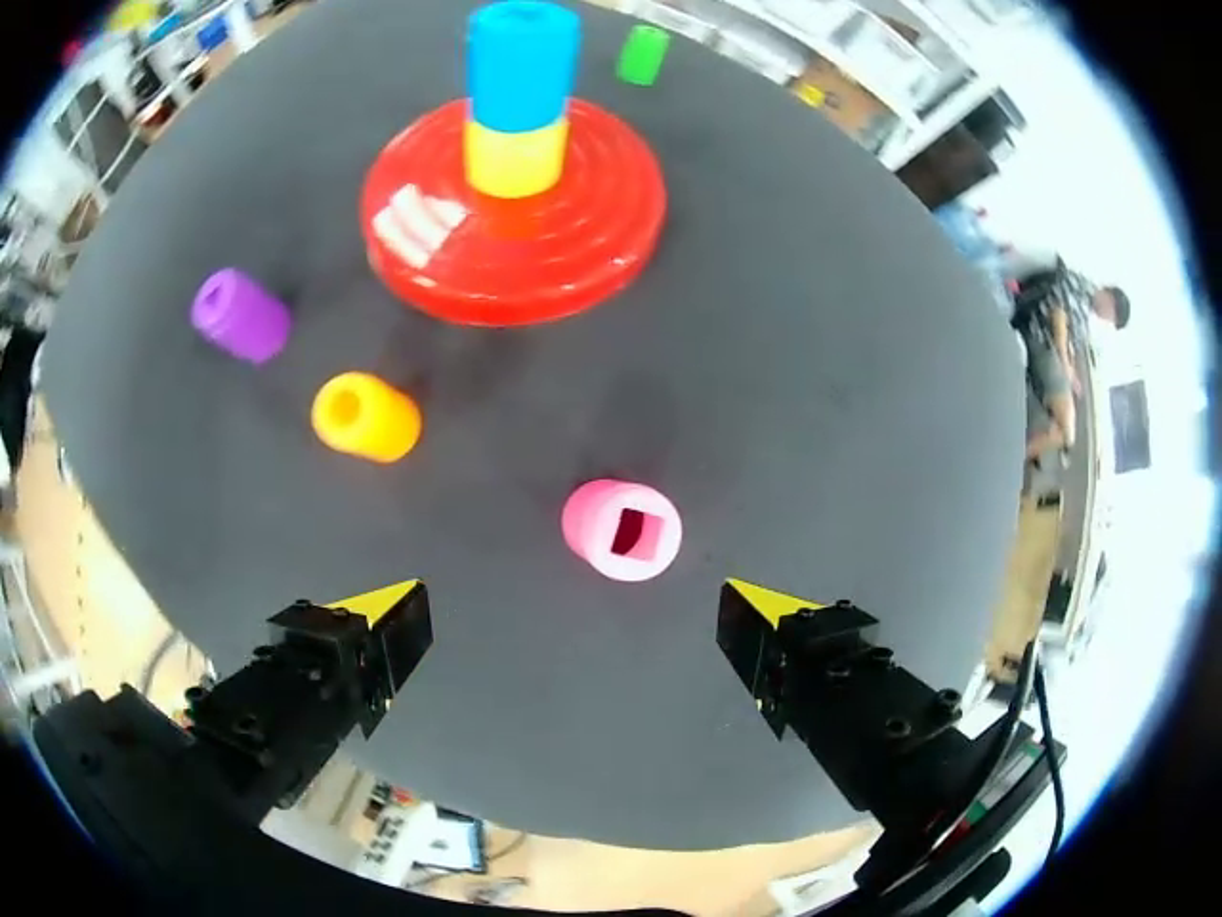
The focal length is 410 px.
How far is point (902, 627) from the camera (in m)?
0.217
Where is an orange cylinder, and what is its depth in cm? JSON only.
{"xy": [367, 419], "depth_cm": 12.8}
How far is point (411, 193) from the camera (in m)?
0.166
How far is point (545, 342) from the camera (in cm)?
19.4
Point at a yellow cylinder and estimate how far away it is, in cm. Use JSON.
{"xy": [506, 163], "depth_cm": 15.1}
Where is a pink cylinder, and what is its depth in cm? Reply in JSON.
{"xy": [596, 524], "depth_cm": 13.6}
